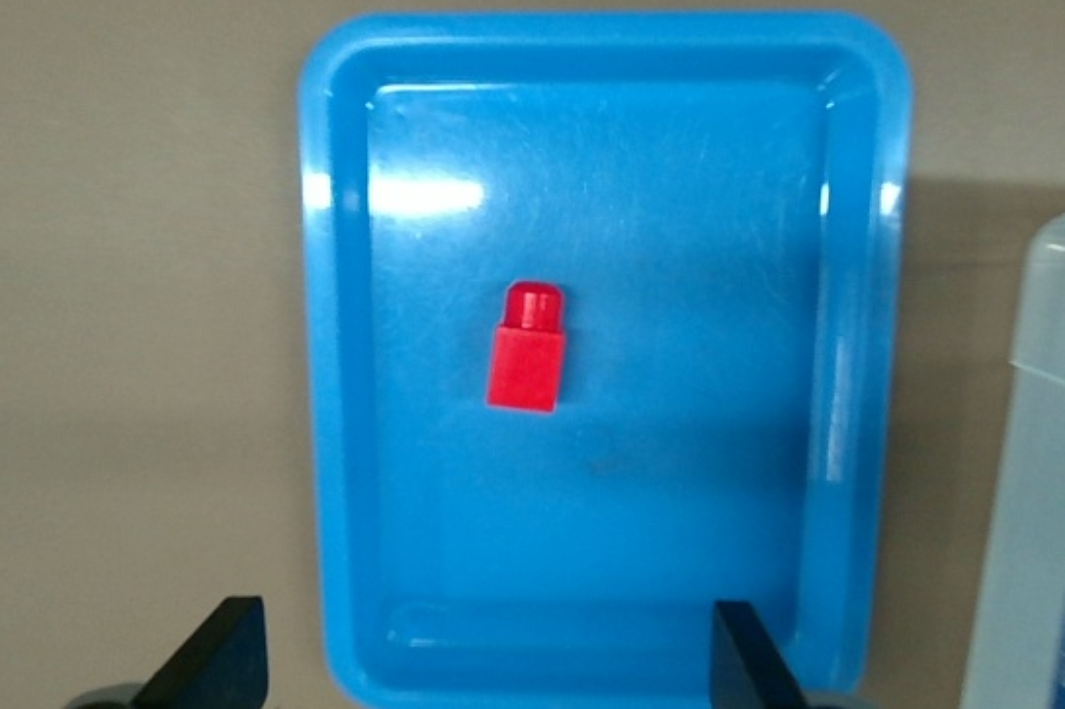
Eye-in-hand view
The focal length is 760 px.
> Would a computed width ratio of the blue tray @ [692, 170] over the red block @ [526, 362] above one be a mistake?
no
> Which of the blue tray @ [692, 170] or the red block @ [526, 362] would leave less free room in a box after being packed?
the blue tray
